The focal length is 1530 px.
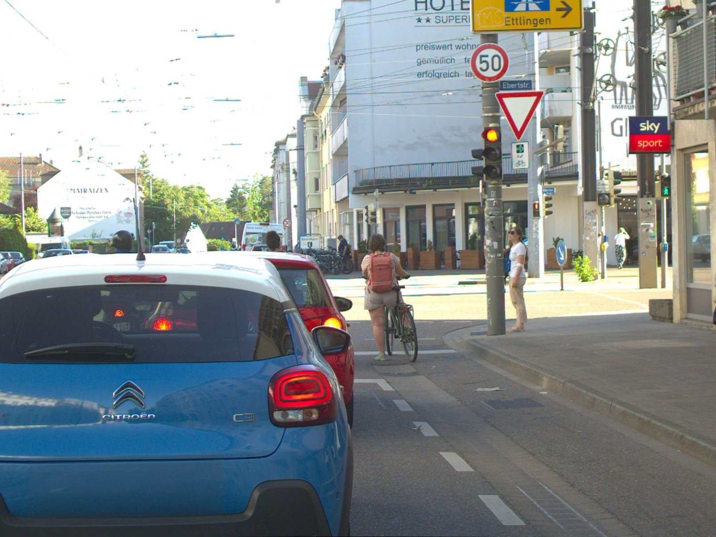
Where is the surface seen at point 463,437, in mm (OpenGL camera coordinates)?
(862, -1363, -12465)

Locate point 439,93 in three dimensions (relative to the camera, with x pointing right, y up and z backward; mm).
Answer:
(3941, 8408, -73987)

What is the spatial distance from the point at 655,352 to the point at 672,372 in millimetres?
2159

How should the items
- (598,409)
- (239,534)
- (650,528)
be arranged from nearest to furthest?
(239,534)
(650,528)
(598,409)

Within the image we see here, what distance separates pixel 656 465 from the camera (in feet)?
34.2

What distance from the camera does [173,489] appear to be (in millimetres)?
5546

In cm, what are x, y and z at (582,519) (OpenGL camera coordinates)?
(127, -141, -865)

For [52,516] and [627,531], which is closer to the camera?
[52,516]

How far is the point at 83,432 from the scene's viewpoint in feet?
18.2

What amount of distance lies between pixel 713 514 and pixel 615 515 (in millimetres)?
550

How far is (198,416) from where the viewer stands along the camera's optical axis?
5619mm

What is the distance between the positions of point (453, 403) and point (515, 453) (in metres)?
3.84

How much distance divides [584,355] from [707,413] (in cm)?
594

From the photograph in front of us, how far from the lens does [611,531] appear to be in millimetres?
8331

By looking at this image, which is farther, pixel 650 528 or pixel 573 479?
pixel 573 479

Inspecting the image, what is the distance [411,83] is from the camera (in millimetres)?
73846

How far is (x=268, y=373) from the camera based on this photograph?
18.8 feet

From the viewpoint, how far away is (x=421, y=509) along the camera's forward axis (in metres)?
8.90

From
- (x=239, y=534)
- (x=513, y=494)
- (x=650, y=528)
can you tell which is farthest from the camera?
(x=513, y=494)

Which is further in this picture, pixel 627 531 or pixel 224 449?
pixel 627 531

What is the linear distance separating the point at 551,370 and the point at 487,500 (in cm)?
743

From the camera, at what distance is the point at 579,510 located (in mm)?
9017

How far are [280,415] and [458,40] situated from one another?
69.5 meters
